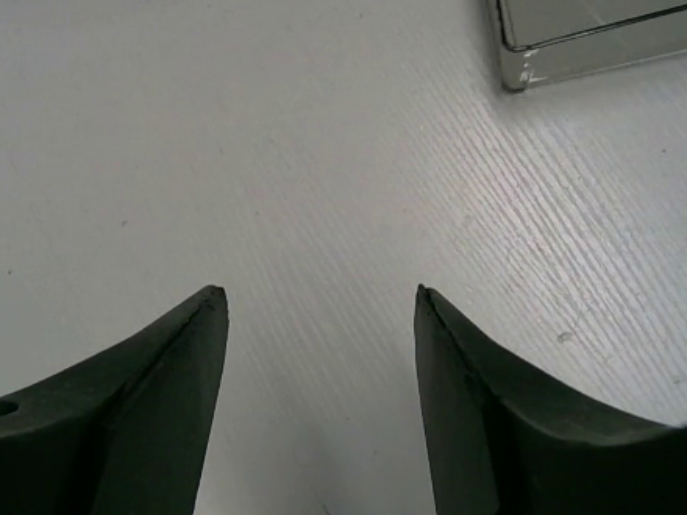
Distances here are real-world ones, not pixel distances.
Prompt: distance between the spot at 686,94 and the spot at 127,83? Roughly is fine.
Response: roughly 27 centimeters

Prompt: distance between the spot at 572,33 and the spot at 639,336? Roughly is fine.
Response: roughly 14 centimeters

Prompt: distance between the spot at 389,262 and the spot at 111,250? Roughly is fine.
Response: roughly 14 centimeters

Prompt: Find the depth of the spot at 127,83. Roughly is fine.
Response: It's about 32 centimeters away.

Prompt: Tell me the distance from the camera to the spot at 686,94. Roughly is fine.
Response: The spot at 686,94 sits about 26 centimeters away.

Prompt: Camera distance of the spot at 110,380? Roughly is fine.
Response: Looks like 9 centimeters.

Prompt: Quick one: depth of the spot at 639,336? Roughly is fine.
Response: The depth is 26 centimeters.

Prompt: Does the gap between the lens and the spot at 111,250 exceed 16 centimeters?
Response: yes

